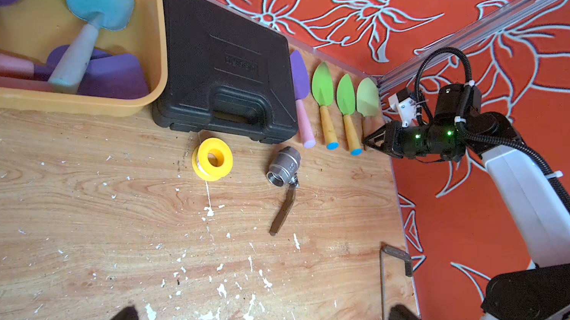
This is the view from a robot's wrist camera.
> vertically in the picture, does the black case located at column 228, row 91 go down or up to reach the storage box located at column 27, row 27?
Up.
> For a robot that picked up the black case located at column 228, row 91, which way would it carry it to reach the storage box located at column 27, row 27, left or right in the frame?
Left.
